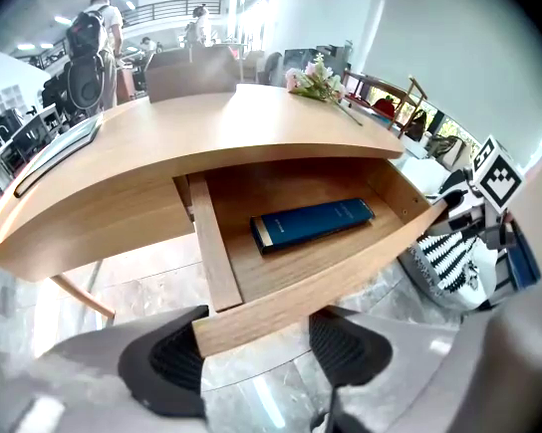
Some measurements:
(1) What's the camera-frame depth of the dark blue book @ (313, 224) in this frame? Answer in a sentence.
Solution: The distance from the camera to the dark blue book @ (313, 224) is 6.4 inches.
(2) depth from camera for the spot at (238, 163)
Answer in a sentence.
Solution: The range from the camera to the spot at (238, 163) is 4.4 inches.
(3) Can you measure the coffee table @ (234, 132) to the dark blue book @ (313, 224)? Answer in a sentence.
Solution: The 3D distance between the coffee table @ (234, 132) and the dark blue book @ (313, 224) comes to 4.7 inches.
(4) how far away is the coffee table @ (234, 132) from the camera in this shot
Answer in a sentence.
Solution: Relative to the camera, the coffee table @ (234, 132) sits at a depth of 4.7 inches.
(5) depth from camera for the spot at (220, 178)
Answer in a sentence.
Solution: The spot at (220, 178) has a depth from the camera of 7.9 inches.
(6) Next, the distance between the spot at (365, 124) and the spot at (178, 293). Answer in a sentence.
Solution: The 3D distance between the spot at (365, 124) and the spot at (178, 293) comes to 26.0 inches.
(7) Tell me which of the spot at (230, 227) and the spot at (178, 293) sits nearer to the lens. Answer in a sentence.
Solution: Weighing the spot at (230, 227) against the spot at (178, 293) for camera distance, the nearer is the spot at (230, 227).
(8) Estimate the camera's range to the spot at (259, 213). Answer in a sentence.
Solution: The distance from the camera to the spot at (259, 213) is 6.9 inches.
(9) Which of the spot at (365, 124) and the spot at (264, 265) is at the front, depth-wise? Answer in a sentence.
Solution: Between the spot at (264, 265) and the spot at (365, 124), the nearer to the camera turns out to be the spot at (264, 265).
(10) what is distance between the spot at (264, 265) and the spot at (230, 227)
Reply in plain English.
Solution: Straight-line distance, the spot at (264, 265) to the spot at (230, 227): 2.1 inches.
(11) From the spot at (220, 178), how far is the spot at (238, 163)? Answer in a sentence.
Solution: Between the spot at (220, 178) and the spot at (238, 163), the distance is 4.0 inches.
